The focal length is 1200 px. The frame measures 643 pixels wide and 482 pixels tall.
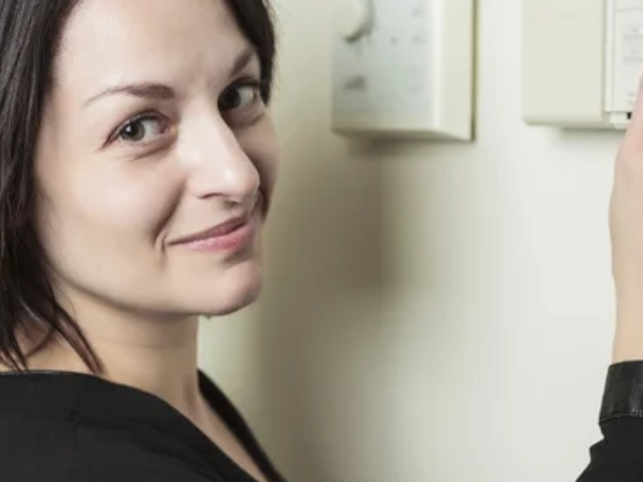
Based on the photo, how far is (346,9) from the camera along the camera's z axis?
1.02 meters

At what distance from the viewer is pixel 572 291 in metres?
0.90

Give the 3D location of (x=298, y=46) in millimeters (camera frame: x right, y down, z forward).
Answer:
(-22, -186, 1141)

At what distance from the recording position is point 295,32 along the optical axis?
44.9 inches

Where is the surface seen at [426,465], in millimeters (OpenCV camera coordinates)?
(90, 193, 1032)

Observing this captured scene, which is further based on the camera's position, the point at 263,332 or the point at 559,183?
the point at 263,332

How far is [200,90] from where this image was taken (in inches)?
33.6

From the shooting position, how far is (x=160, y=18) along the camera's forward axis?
32.9 inches

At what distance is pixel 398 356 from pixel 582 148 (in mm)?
274

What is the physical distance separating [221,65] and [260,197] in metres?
0.12

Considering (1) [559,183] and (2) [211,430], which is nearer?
(1) [559,183]

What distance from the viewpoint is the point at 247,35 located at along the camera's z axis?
0.93m

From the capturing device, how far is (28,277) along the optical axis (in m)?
0.92

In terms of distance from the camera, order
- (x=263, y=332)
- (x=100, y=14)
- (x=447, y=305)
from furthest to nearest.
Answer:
1. (x=263, y=332)
2. (x=447, y=305)
3. (x=100, y=14)

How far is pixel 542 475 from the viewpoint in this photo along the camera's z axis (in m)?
0.94

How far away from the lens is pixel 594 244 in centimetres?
88

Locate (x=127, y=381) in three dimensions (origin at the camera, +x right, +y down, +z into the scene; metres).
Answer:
(-0.15, 0.11, 0.95)

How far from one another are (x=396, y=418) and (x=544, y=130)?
11.9 inches

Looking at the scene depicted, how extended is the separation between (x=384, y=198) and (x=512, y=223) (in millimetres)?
150

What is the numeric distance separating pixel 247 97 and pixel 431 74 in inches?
6.1

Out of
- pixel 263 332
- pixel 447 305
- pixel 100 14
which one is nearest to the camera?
pixel 100 14

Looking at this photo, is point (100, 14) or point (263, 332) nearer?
point (100, 14)

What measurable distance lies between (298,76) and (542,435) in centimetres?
42
